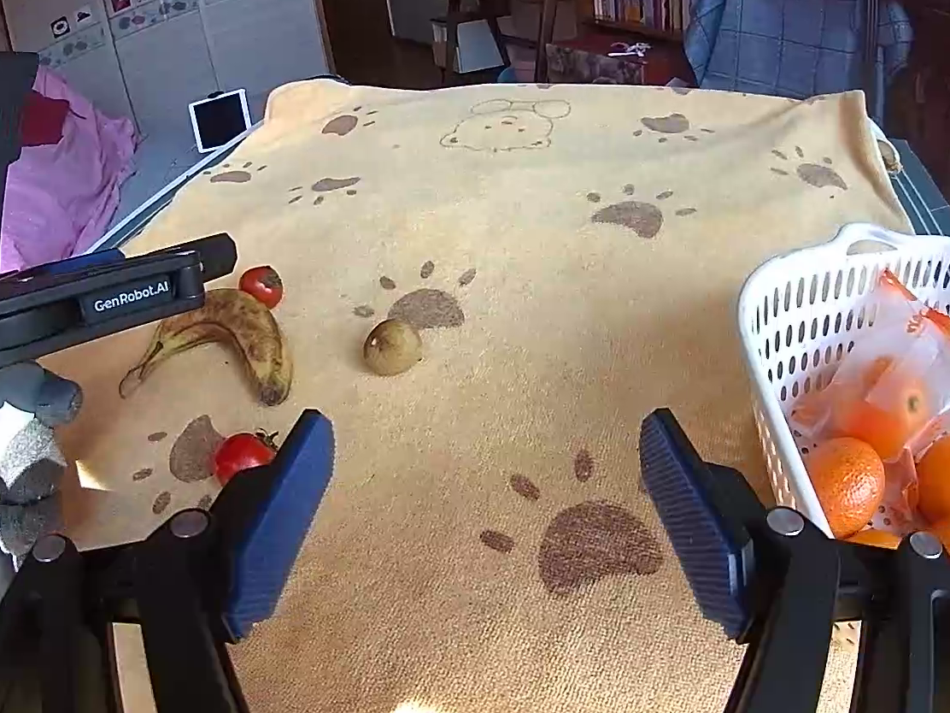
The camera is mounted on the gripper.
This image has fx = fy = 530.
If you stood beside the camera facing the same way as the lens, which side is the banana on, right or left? left
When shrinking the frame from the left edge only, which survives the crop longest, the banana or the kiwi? the kiwi
